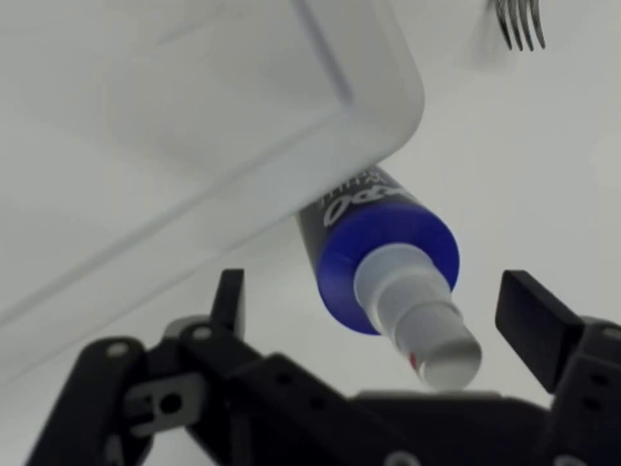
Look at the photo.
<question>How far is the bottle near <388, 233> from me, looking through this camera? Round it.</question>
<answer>approx. 20cm</answer>
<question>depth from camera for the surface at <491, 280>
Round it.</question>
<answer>approx. 33cm</answer>
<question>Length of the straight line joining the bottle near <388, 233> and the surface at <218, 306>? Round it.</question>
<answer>approx. 9cm</answer>
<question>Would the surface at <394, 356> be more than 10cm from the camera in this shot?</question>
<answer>yes</answer>
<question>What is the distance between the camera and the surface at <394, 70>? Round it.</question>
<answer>approx. 16cm</answer>
